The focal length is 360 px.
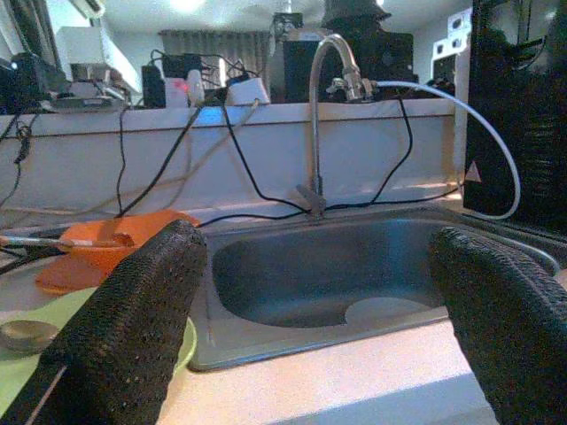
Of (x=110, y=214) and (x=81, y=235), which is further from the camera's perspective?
(x=110, y=214)

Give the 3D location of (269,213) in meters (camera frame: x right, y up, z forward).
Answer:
(-0.034, -0.003, 0.734)

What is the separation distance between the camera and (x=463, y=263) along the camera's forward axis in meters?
0.09

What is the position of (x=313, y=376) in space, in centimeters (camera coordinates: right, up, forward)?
(2.0, -12.3, 26.7)

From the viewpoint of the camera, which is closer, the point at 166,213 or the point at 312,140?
the point at 166,213

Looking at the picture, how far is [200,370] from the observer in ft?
0.93

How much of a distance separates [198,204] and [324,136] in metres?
0.29

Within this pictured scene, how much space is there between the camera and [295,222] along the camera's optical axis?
697 millimetres

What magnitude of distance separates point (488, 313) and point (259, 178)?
2.148 feet

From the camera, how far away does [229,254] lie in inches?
23.37

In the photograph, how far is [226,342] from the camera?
0.32 metres

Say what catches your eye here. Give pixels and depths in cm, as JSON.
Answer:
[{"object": "metal spoon", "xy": [24, 333], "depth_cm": 32.1}]

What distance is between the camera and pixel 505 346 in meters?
0.07

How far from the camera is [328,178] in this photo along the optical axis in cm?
75.8

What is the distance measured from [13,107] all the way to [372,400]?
0.71 meters

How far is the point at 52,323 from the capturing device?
34.5cm

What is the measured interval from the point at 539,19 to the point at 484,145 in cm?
21.0

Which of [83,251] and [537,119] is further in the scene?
[537,119]
